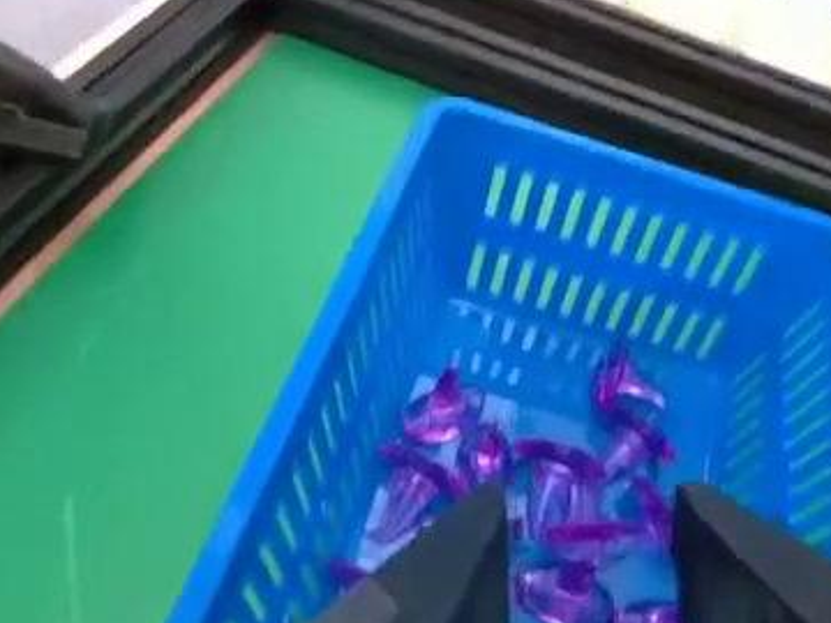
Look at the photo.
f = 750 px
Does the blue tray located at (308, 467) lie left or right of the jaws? left
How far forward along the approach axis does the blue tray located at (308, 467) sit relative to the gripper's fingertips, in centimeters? 2.1
